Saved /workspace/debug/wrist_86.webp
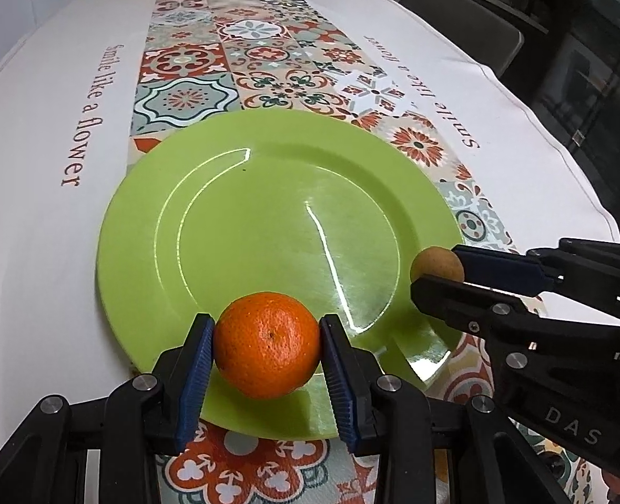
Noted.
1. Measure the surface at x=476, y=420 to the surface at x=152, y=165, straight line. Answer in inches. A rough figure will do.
About 8 inches.
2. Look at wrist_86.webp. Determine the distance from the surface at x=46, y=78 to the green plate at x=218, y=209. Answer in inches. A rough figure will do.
About 13 inches.
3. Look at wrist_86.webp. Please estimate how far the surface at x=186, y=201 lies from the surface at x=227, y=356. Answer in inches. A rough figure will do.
About 5 inches.
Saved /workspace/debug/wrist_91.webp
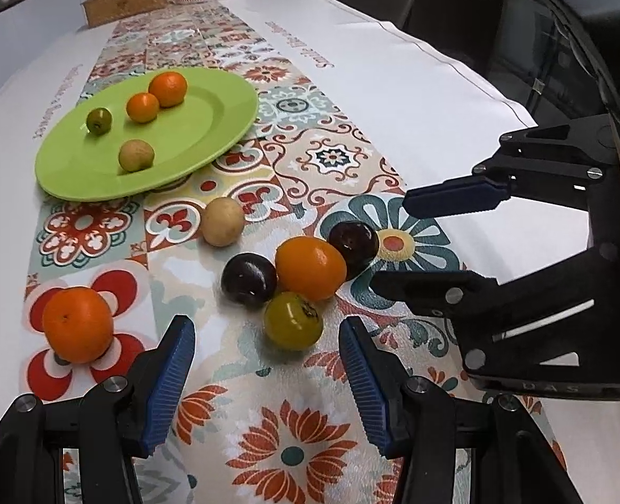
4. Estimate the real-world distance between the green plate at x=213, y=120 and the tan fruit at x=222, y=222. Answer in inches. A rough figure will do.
About 6 inches.
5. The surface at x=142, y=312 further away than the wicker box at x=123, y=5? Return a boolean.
False
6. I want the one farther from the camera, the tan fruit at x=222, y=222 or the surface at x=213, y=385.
The tan fruit at x=222, y=222.
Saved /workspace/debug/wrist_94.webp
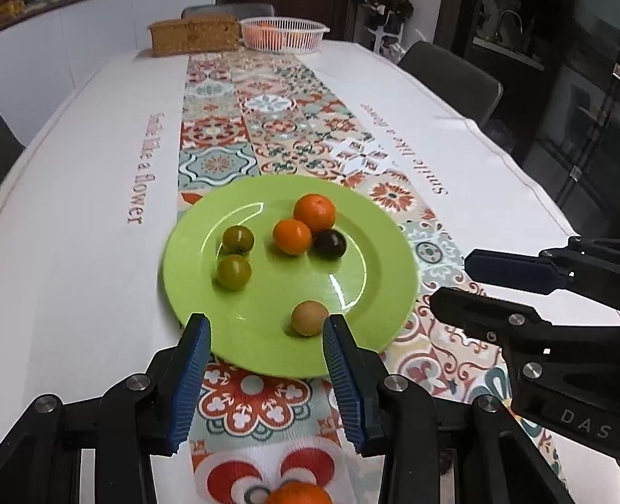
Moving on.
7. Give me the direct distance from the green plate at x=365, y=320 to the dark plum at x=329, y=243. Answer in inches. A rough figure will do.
About 3 inches.
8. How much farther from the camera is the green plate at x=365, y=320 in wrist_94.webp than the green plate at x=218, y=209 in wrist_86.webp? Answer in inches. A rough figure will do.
2 inches.
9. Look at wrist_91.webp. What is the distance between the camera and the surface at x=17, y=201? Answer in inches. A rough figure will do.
About 8 inches.
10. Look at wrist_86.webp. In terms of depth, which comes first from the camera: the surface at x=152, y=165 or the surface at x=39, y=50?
The surface at x=152, y=165.
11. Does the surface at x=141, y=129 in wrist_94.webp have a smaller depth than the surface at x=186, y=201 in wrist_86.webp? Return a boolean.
False
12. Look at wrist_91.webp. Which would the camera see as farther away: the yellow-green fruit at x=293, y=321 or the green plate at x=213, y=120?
The green plate.
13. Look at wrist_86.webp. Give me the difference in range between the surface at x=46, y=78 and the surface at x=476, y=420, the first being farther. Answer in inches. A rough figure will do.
About 8 inches.
